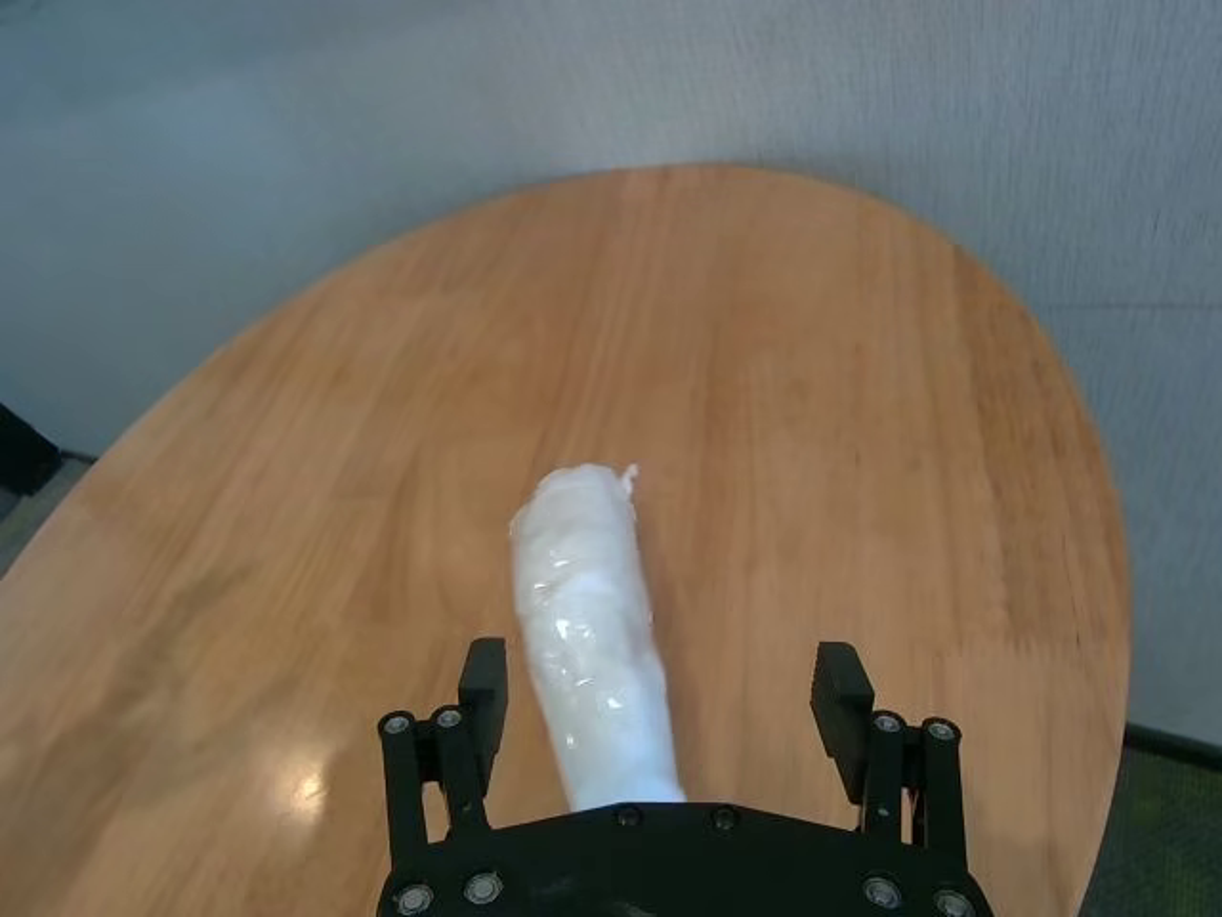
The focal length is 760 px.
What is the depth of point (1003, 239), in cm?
44.3
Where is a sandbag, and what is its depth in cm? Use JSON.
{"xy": [596, 640], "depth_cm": 24.3}
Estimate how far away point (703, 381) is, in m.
0.360
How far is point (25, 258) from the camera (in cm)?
113.2
